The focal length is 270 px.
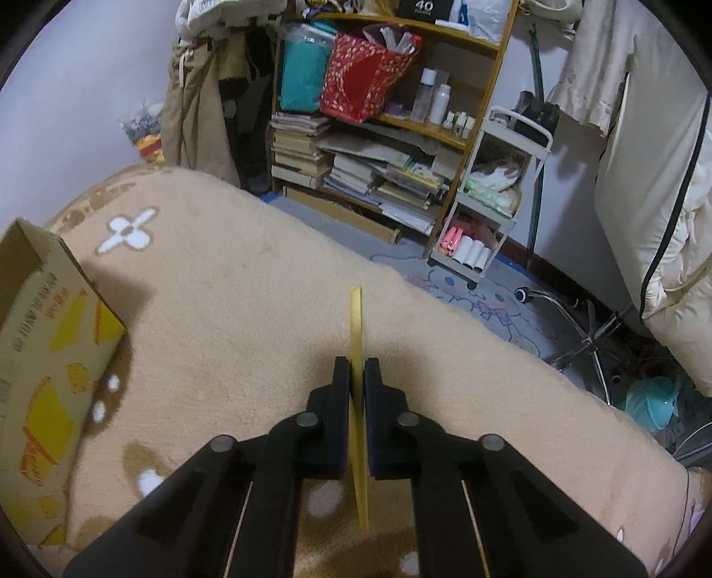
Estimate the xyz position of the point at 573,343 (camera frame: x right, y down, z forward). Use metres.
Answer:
(0.822, 0.182, 0.777)

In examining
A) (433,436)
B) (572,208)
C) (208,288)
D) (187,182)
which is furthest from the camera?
(572,208)

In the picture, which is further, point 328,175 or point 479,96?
point 328,175

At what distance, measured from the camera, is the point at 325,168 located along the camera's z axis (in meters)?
0.902

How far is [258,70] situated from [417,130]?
668 millimetres

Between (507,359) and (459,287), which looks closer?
(507,359)

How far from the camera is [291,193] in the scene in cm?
102.4

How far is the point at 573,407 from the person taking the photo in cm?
20.1

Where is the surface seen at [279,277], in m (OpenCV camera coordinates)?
(-0.069, -0.017, 0.245)

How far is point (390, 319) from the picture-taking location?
9.32 inches

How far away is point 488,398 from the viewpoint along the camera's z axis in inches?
7.90

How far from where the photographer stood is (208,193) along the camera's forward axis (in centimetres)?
31.7

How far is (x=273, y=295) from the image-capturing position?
23.0 centimetres

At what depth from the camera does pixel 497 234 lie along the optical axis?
3.012 feet

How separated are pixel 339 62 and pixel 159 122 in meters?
0.754

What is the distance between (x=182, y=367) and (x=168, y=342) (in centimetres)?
2.7

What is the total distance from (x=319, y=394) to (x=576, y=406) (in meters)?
0.286

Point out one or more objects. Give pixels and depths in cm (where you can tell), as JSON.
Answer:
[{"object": "blanket", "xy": [249, 311], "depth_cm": 21.5}, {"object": "white cart", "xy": [494, 196], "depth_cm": 66.9}, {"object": "box", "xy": [49, 356]}, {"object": "bookshelf", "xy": [378, 147], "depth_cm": 80.1}, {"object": "oval board", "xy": [357, 329]}]
